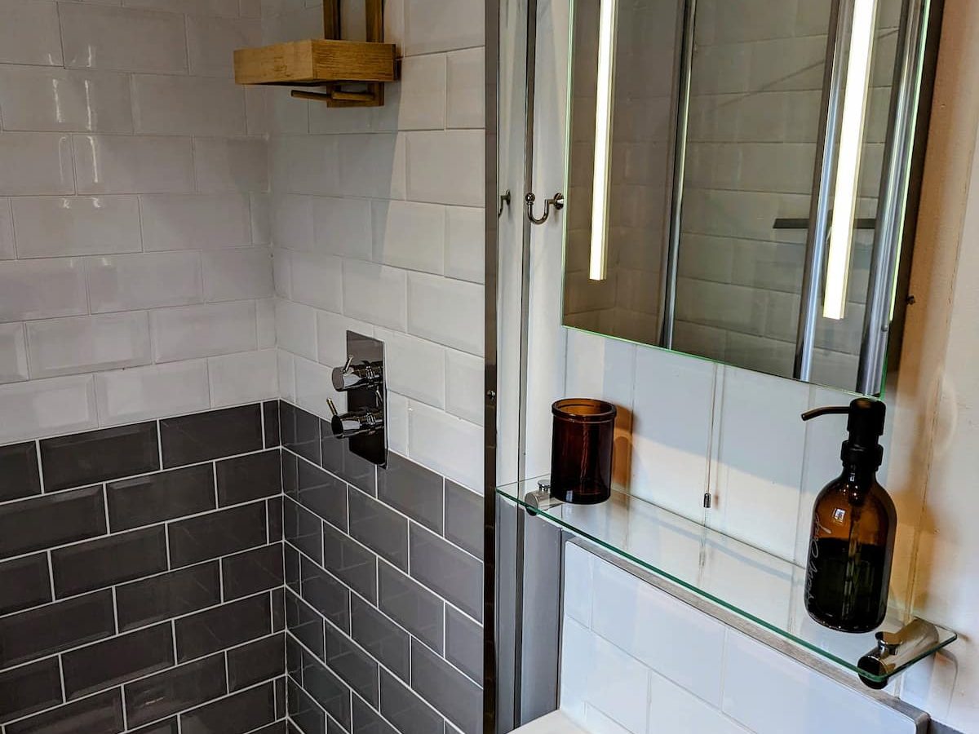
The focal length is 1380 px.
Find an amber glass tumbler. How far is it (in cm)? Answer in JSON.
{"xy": [582, 450], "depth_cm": 142.4}
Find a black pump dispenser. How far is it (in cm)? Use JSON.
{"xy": [852, 528], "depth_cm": 118.7}
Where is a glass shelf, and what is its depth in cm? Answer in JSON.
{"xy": [719, 572], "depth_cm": 131.1}
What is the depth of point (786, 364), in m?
1.224
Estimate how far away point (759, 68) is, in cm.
122.3
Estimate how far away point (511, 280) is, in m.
1.569
